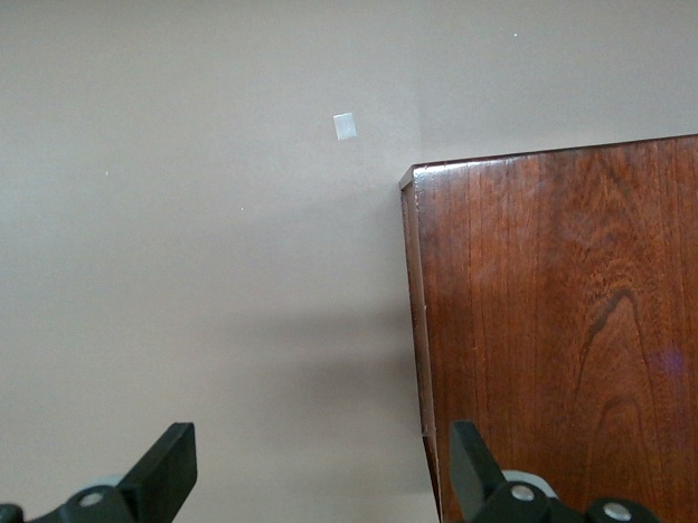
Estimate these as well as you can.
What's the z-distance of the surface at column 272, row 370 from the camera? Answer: 579 mm
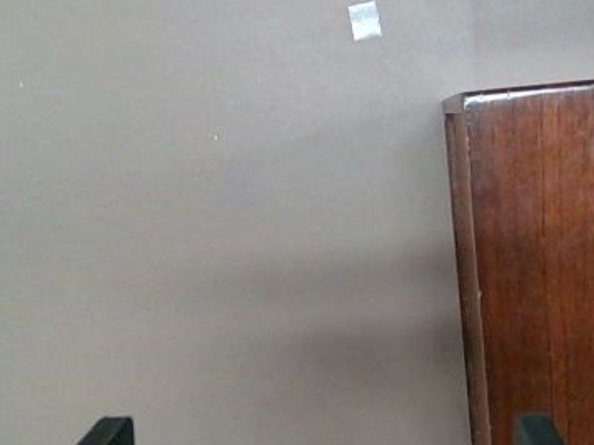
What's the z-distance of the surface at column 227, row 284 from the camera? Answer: 601 mm
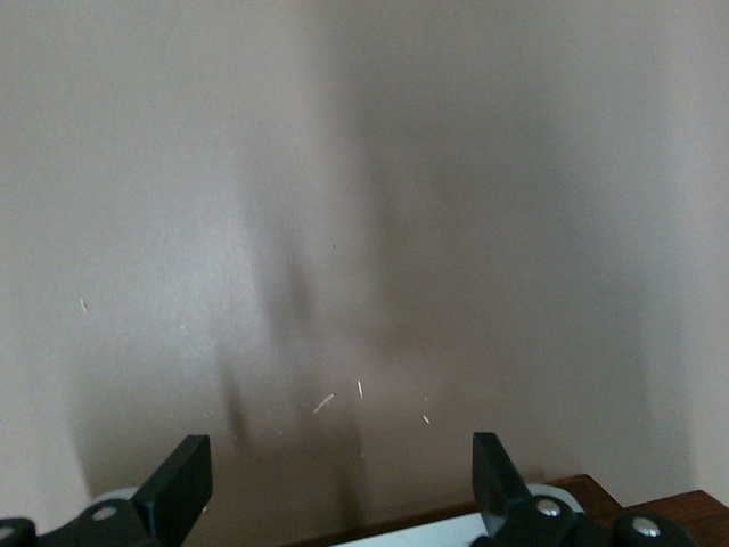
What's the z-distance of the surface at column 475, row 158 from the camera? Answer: 262 mm
